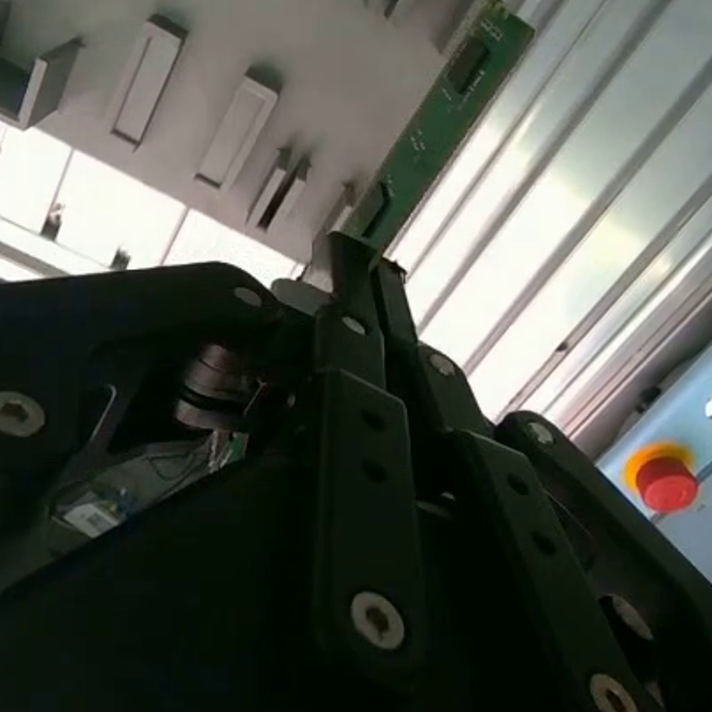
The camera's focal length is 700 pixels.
the red button - width: 2.7cm
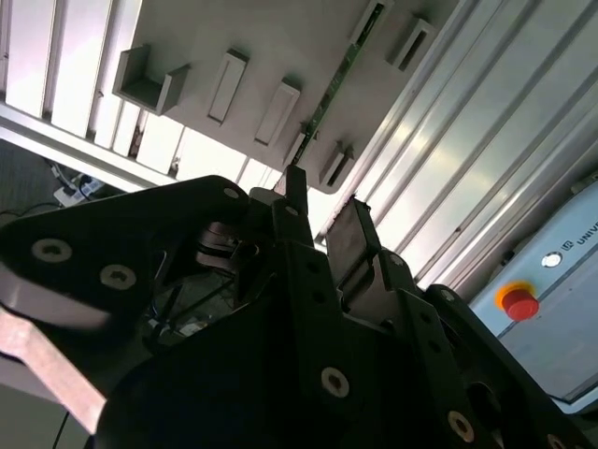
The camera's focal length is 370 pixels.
the red stop button - width: 2.8cm
